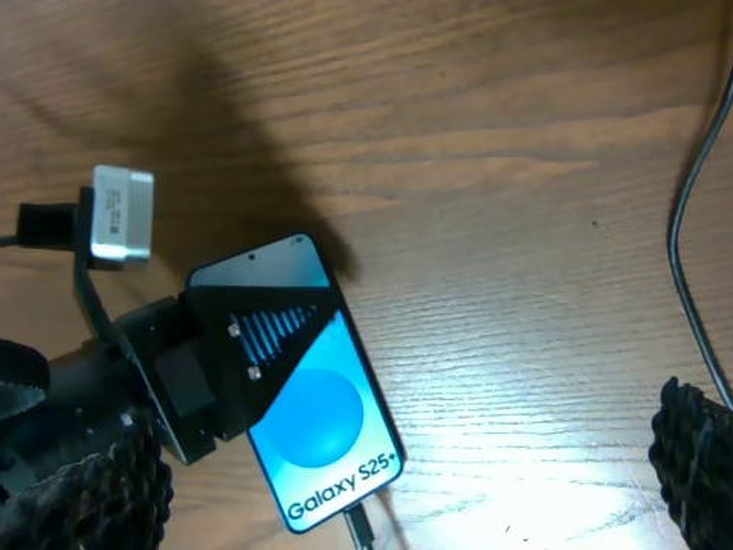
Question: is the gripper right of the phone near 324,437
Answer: yes

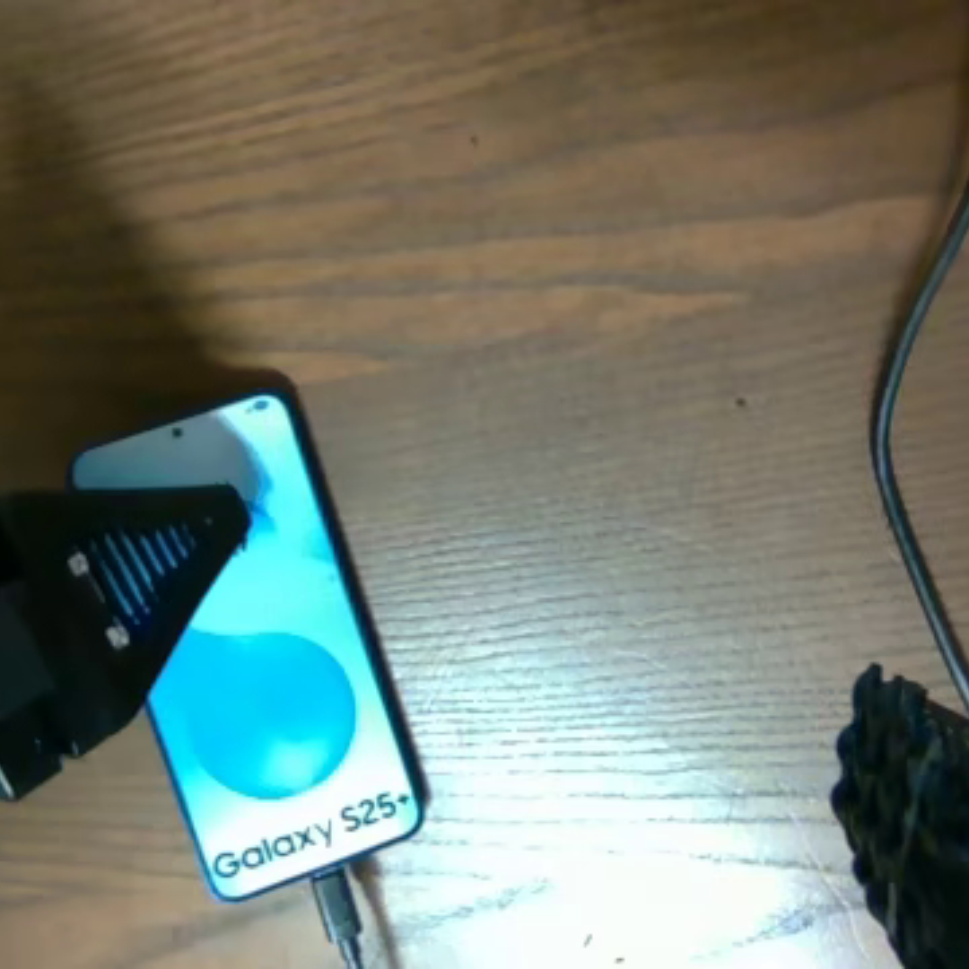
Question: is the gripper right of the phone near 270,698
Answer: yes

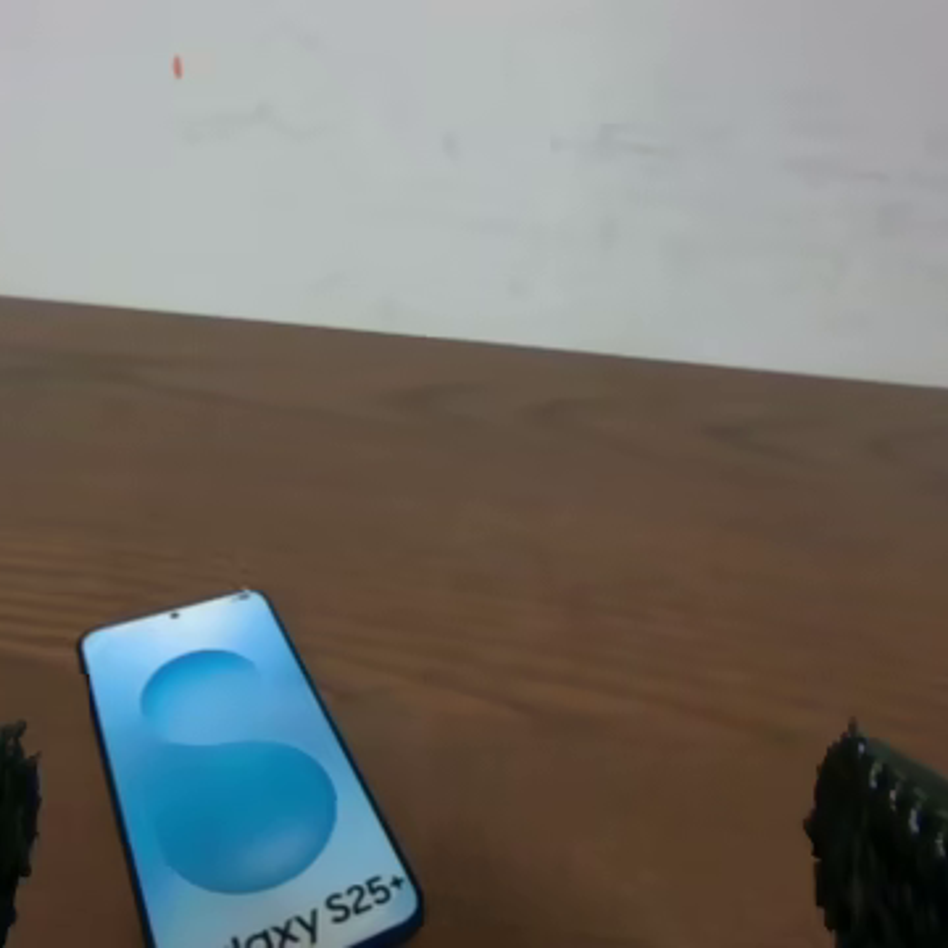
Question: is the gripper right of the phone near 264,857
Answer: yes

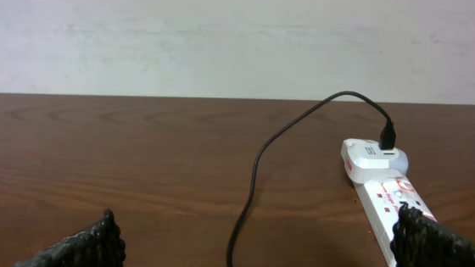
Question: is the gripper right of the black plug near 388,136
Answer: no

